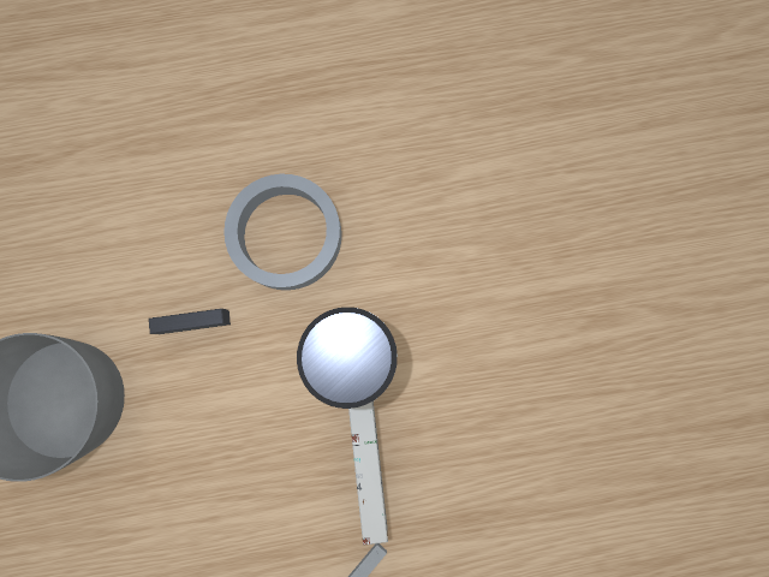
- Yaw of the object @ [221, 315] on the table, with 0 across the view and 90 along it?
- Around 8 deg.
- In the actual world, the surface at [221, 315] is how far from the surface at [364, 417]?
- Around 14.7 centimetres.
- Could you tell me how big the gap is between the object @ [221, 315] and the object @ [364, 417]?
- Around 12.4 centimetres.
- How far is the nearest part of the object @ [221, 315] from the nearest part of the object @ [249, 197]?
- Around 3.4 centimetres.
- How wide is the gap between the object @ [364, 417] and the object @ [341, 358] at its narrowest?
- Around 0.4 centimetres.
